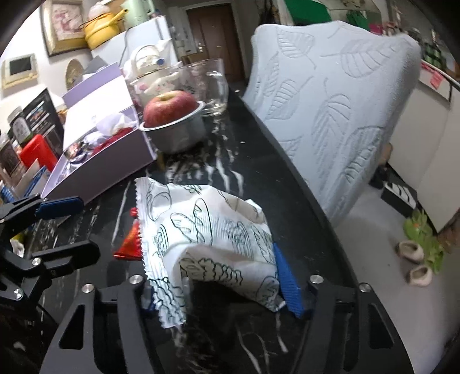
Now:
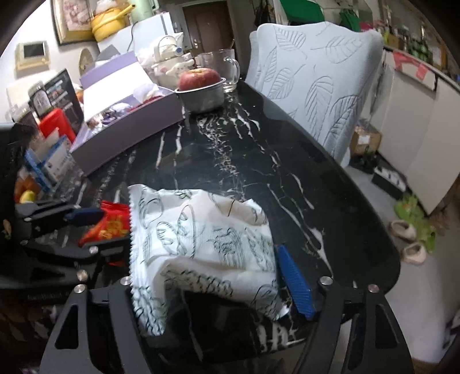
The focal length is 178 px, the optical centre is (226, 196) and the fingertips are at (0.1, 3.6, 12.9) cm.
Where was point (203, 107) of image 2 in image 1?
[175, 147]
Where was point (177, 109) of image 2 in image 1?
[145, 149]
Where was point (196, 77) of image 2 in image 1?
[160, 108]
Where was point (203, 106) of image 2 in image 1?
[175, 146]
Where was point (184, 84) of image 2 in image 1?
[147, 119]
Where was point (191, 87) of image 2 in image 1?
[154, 123]
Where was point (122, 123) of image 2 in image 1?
[86, 168]
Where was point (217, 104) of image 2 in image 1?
[194, 140]
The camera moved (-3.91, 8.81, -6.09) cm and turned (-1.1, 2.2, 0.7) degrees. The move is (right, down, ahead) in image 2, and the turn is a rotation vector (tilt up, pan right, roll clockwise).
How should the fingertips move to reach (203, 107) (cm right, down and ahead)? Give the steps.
Match in image 1: (175, 147)
Lens distortion: too large to triangulate
Depth by eye ≈ 28.5 cm
Right of the camera ≈ -4.0 cm
Down from the camera ≈ -15.7 cm
From the fingertips = (right, down, depth) - fingertips = (-4.0, -15.7, 28.5) - (0.1, 3.6, 12.9) = (-4.1, -19.3, 15.6) cm
Between the fingers? no
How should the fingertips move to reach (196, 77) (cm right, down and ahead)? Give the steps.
Match in image 1: (160, 108)
Lens distortion: significant, but it mostly cancels in the depth
Corrected for the turn = (160, 108) rotated by (1.1, -2.2, -0.7) degrees = (150, 103)
Parallax in x = 150 - 196 = -46 px
Pixels from centre = 150 - 226 = -76 px
Depth = (focal length * move right - pixels from centre * move ahead) / parallax = (178 * (-3.91) - (-76) * (-6.09)) / (-46) = (-695.98 - 462.84) / (-46) = -1158.82 / (-46) = 25.2 cm
Right of the camera ≈ -5.2 cm
Down from the camera ≈ -20.5 cm
From the fingertips = (right, down, depth) - fingertips = (-5.2, -20.5, 25.2) - (0.1, 3.6, 12.9) = (-5.3, -24.1, 12.3) cm
Between the fingers? no
